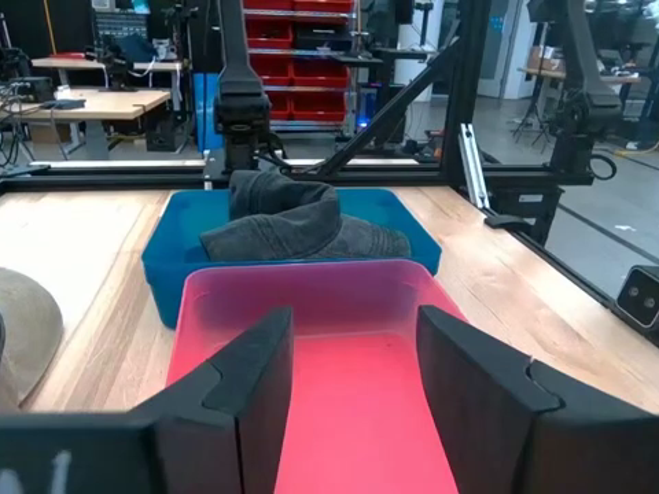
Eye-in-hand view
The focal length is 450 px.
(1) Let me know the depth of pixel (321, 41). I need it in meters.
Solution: 3.71 m.
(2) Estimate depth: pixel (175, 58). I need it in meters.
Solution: 3.45 m.
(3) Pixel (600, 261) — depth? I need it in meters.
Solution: 2.55 m.
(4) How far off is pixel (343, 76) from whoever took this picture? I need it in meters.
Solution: 3.91 m.
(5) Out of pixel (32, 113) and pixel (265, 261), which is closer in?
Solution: Pixel (265, 261).
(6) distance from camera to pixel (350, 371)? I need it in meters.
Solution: 0.34 m.
